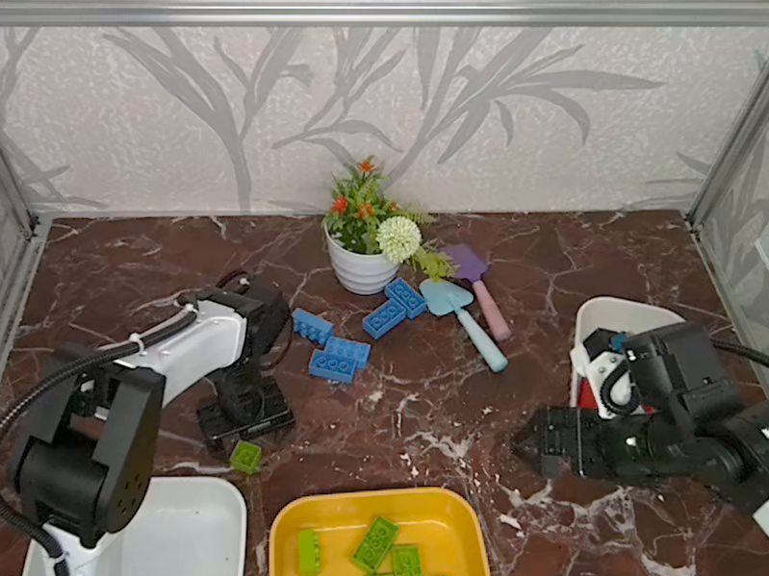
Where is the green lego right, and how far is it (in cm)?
(371, 548), 85.1 cm
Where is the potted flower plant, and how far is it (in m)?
(371, 237), 1.013 m
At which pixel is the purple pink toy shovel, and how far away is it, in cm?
(468, 263), 116.2 cm
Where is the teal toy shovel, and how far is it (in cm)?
(442, 298), 109.7 cm
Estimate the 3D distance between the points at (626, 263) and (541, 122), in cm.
27.5
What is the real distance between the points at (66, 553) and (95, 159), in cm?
76.9
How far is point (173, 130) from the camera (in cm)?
113.6
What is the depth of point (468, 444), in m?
0.96
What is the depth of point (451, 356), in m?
1.05
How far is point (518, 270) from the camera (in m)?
1.16
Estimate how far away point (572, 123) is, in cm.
113.6
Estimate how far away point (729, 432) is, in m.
0.51
